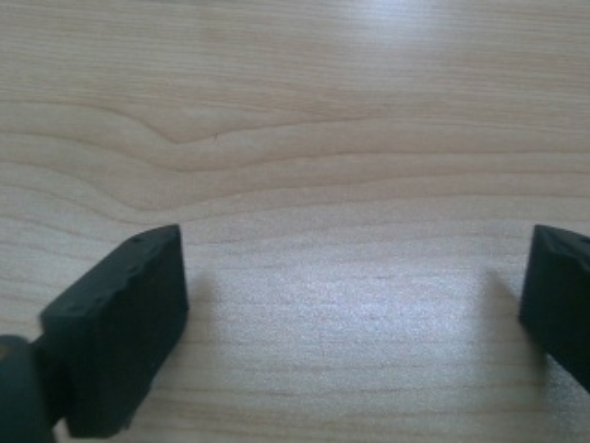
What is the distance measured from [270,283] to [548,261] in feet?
0.211

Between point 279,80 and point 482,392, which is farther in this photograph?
point 279,80

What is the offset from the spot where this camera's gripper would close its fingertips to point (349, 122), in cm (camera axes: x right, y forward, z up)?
(0.2, 1.7, 3.8)

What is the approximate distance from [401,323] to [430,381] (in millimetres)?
15

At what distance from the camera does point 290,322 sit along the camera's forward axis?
0.332 feet

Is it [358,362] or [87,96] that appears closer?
[358,362]

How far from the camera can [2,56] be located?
0.499ft

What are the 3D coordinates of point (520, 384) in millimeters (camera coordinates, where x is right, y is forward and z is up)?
(53, 91, -38)

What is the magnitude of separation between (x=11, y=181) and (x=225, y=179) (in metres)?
0.065

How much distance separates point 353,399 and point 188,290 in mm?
49

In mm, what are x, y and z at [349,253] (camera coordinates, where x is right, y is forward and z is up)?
(15, 108, -9)

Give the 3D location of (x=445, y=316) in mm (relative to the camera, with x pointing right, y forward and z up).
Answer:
(38, 99, -24)

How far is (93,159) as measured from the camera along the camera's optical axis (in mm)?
128

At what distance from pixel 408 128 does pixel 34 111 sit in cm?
12.4

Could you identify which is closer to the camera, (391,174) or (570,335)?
(570,335)

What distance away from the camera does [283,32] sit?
0.150 meters

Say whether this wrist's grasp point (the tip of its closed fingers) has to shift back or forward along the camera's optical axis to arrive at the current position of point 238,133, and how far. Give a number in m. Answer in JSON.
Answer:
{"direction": "forward", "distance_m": 0.018}

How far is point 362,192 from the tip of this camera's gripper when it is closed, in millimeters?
16

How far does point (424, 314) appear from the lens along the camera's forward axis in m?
0.100

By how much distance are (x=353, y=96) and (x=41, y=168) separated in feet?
0.331

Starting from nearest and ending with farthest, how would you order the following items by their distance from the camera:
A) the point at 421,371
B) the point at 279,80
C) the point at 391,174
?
the point at 421,371
the point at 391,174
the point at 279,80

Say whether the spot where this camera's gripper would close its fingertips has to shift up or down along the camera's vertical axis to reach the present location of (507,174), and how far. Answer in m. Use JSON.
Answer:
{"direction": "up", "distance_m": 0.021}

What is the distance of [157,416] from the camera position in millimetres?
93

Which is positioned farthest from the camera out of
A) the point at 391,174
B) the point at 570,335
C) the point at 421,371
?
the point at 391,174

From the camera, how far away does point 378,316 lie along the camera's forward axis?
100 millimetres

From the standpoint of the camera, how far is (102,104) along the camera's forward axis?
0.138 metres

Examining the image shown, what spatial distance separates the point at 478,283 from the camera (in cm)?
10.2
